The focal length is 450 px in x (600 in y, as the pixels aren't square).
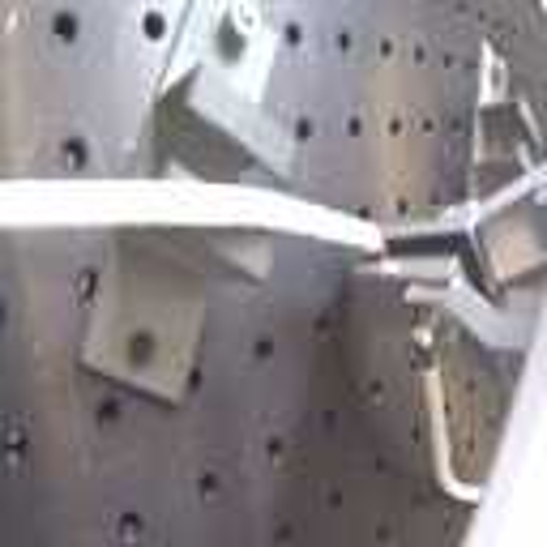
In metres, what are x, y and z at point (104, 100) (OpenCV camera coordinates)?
(-0.043, -0.033, 0.102)

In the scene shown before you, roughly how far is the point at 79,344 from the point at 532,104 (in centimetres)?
30.0

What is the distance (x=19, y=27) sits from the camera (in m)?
0.09

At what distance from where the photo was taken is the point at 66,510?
97 millimetres

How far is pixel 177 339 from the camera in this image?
0.368 feet

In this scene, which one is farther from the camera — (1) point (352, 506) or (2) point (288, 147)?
(1) point (352, 506)

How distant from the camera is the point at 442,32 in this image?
195 mm

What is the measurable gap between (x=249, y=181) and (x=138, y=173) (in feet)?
0.12

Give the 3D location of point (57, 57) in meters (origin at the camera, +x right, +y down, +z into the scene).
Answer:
(-0.053, -0.040, 0.094)

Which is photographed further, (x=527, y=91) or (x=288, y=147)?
(x=527, y=91)

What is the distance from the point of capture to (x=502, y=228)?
0.11m

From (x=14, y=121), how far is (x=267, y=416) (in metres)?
0.09

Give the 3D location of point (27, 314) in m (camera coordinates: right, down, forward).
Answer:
(-0.057, 0.006, 0.092)

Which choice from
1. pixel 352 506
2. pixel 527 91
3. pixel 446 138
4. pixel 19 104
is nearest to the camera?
pixel 19 104

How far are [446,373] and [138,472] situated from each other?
0.14m

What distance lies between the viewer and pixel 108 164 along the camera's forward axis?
4.08 inches

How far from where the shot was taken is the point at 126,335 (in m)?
0.10

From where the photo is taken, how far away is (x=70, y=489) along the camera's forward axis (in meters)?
0.10

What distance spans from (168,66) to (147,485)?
0.271ft

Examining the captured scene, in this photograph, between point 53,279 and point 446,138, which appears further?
point 446,138

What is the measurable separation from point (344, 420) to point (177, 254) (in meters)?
0.08

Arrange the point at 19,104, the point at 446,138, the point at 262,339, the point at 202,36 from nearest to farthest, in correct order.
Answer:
the point at 19,104 < the point at 202,36 < the point at 262,339 < the point at 446,138

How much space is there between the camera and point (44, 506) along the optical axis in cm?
9.3
